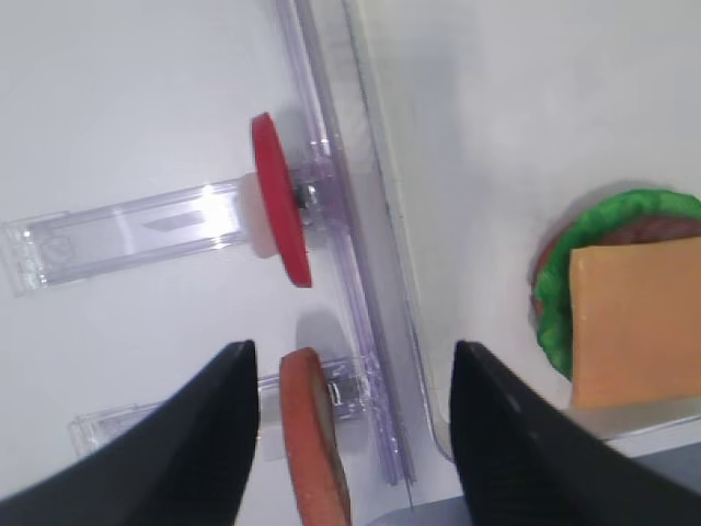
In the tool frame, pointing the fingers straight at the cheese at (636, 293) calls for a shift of 5.4 inches to the right and 1.9 inches down.
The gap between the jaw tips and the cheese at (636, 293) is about 7.6 inches.
